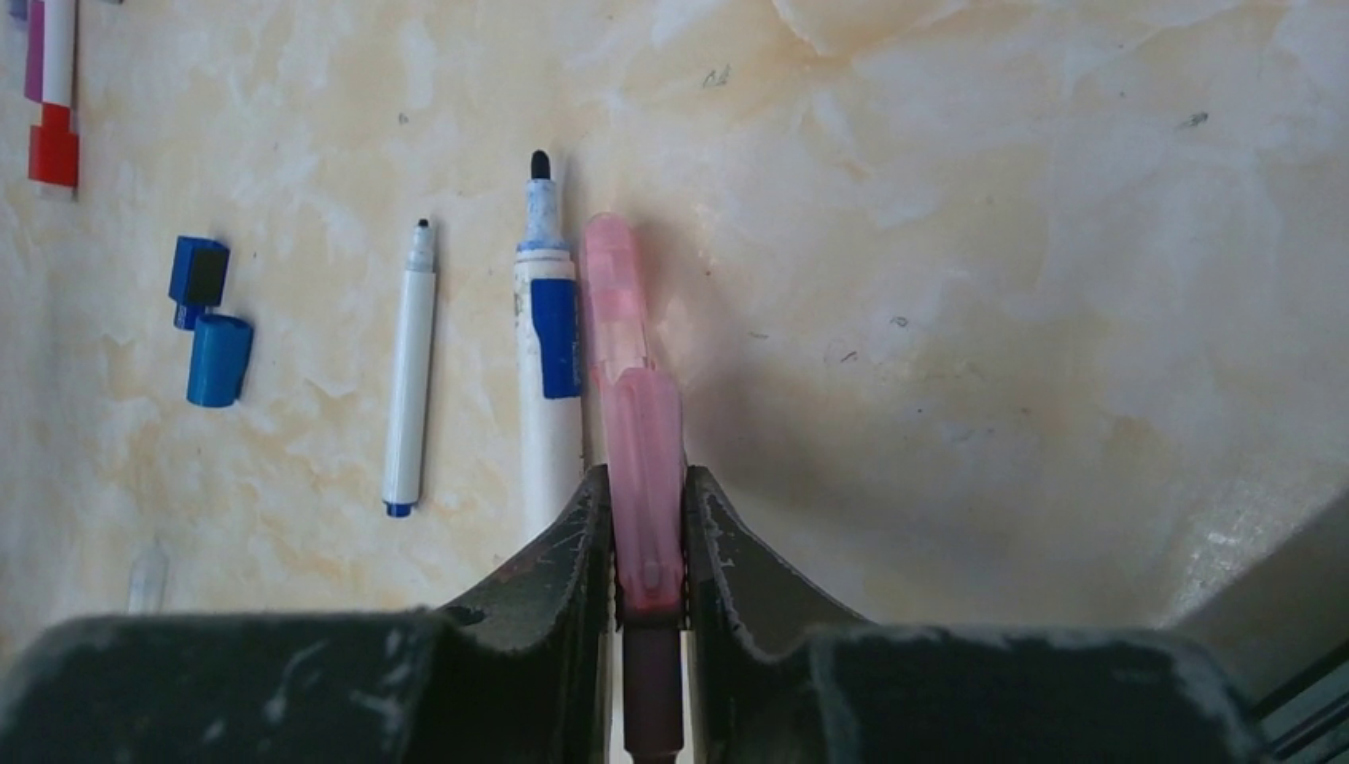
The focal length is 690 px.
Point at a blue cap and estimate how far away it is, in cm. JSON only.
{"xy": [221, 335], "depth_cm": 23.5}
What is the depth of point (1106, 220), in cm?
11.4
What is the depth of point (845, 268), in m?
0.137
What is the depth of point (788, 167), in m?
0.141
